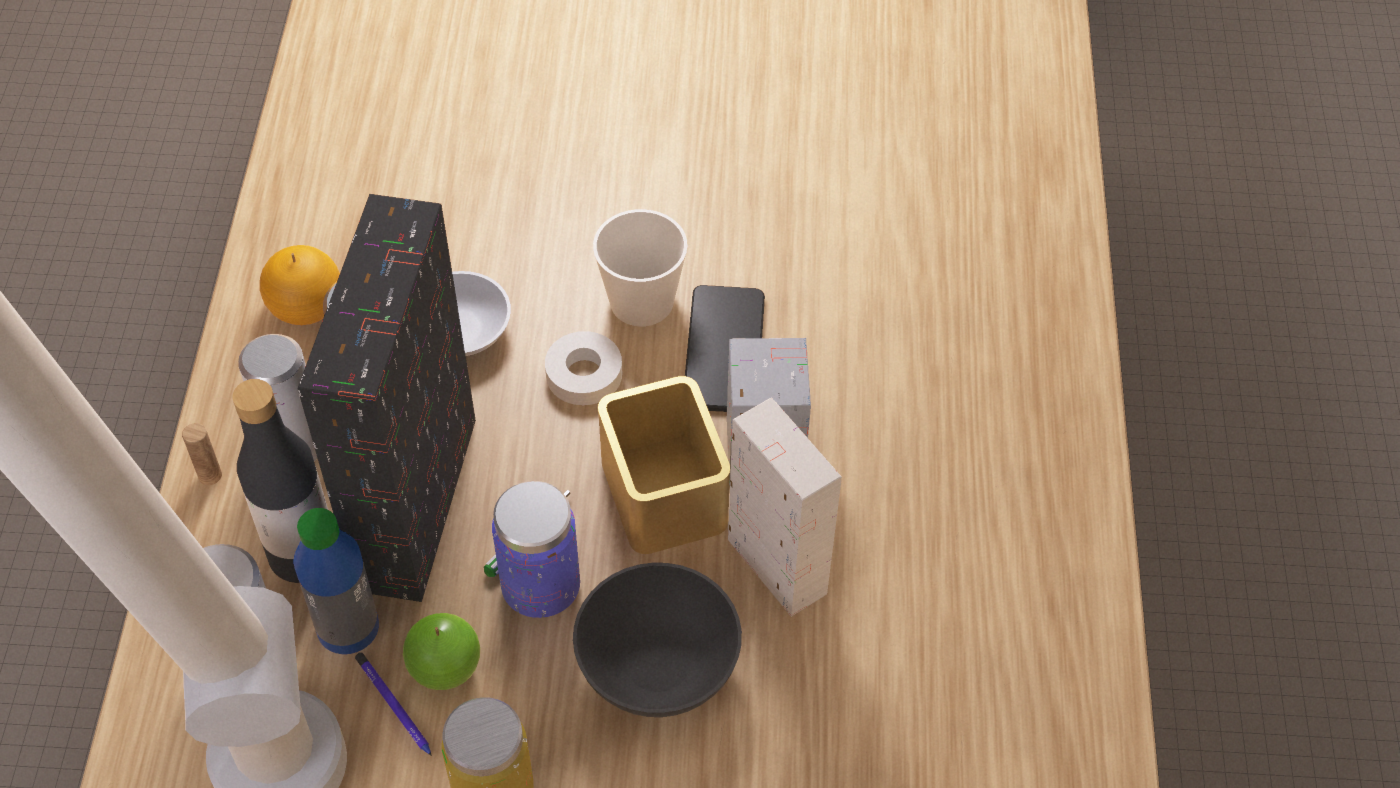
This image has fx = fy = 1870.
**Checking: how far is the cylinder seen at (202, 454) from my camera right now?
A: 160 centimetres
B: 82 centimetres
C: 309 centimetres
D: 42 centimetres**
A: 160 centimetres

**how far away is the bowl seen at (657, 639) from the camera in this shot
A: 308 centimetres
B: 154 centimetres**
B: 154 centimetres

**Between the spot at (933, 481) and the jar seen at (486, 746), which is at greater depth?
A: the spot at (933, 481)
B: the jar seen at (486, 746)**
A: the spot at (933, 481)

